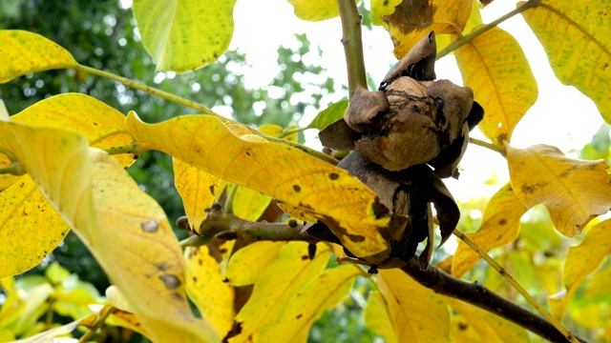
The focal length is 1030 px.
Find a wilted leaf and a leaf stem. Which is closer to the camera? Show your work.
Wilted leaf: at (274, 175), depth ≈ 32.2 cm
Leaf stem: at (153, 91), depth ≈ 42.6 cm
Depths: 32.2 < 42.6
Answer: wilted leaf
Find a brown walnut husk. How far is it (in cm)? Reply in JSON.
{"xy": [409, 145], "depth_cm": 34.5}
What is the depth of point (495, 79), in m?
0.462
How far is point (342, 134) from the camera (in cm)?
36.6
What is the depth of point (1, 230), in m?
0.406
